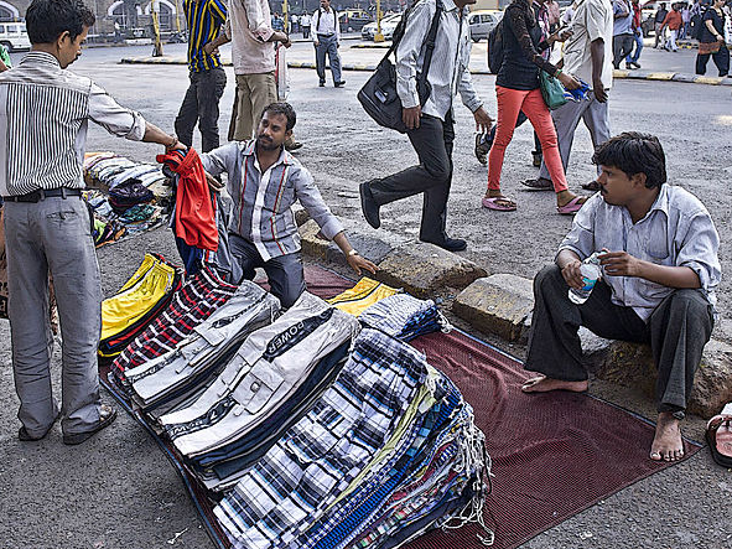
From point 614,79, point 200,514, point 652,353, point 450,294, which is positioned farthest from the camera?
point 614,79

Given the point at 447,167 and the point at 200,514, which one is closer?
the point at 200,514

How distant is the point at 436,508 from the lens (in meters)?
2.83

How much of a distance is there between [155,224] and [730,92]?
11.2 m

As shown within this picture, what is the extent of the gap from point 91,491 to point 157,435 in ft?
1.37

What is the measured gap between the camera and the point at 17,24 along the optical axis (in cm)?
3759

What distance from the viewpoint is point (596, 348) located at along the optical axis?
13.3ft

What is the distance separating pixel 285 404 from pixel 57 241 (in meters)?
1.15

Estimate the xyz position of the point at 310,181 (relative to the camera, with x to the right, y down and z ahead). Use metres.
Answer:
(-0.30, -0.51, 4.35)

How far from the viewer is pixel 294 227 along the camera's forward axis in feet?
14.6

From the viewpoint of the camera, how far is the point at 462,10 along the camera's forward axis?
217 inches

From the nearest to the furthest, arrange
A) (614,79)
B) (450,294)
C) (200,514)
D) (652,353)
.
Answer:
(200,514), (652,353), (450,294), (614,79)

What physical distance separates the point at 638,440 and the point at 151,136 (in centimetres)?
244

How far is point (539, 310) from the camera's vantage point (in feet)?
12.2

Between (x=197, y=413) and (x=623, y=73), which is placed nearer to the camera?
(x=197, y=413)

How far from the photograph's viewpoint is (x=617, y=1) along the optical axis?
14728mm

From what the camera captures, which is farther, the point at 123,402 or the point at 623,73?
the point at 623,73

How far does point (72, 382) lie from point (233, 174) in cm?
149

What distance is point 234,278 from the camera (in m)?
4.32

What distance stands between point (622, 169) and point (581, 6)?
3.95m

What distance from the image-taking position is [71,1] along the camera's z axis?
3.18 meters

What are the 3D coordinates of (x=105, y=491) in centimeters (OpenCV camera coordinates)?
(-101, 84, 310)

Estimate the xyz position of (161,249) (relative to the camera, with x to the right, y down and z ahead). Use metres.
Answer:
(-1.56, -0.19, 6.03)
